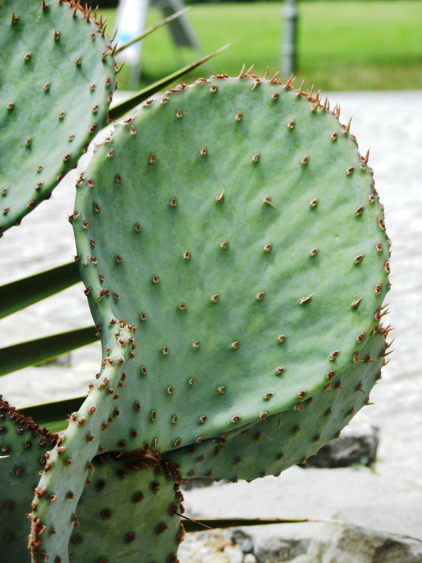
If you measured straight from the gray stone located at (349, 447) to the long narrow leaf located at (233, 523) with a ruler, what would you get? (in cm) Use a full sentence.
As the crow flies, the gray stone located at (349, 447) to the long narrow leaf located at (233, 523) is 34.2 centimetres.
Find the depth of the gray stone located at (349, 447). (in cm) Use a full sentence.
From where the picture was taken, the gray stone located at (349, 447) is about 132.9 centimetres away.
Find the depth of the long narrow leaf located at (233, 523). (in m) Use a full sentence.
From the viewpoint of this photo, the long narrow leaf located at (233, 523) is 1.017 metres away.
